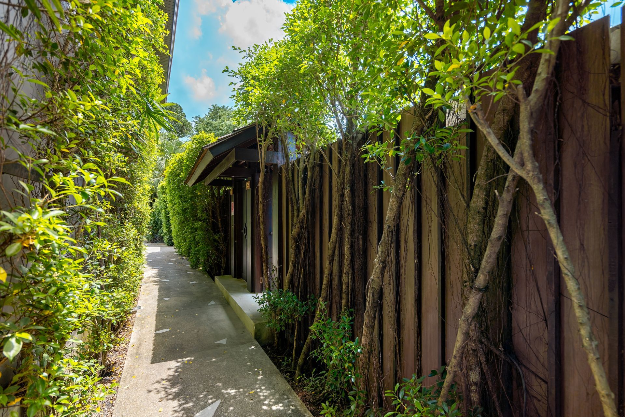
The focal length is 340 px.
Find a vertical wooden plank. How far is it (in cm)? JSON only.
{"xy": [372, 257], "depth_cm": 355.9}
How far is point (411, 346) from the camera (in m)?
3.102
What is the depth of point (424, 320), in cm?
299.8
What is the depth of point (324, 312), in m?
4.066
